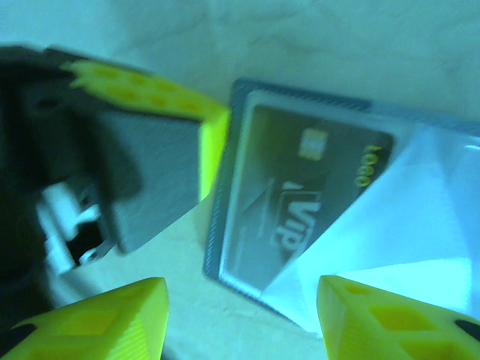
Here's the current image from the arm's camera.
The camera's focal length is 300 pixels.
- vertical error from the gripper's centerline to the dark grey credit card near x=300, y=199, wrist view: 0.9 cm up
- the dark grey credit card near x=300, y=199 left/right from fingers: 2.6 cm to the right
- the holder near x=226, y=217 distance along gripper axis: 5.9 cm
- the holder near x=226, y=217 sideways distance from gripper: 0.7 cm to the left
